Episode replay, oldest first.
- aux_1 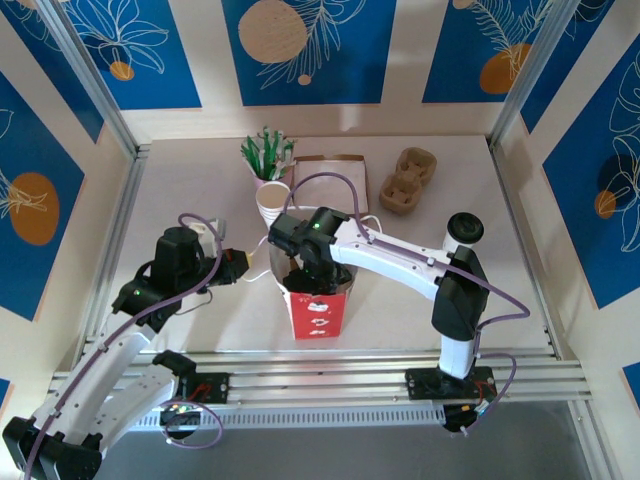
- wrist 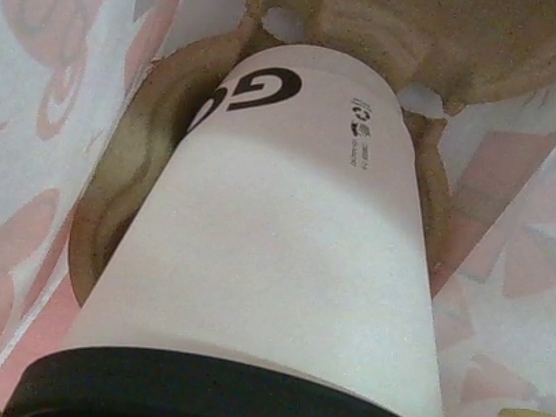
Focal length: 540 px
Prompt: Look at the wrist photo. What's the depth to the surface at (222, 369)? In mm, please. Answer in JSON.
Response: {"estimate_mm": 75}

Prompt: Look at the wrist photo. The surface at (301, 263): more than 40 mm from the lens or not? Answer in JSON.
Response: {"estimate": true}

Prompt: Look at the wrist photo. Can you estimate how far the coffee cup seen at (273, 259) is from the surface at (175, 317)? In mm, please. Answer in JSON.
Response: {"estimate_mm": 21}

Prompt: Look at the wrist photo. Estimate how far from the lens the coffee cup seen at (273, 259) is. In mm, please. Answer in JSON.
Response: {"estimate_mm": 97}

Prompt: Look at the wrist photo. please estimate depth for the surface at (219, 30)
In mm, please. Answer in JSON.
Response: {"estimate_mm": 187}

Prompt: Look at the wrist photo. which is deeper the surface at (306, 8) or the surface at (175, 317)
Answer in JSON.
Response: {"estimate": "surface at (306, 8)"}

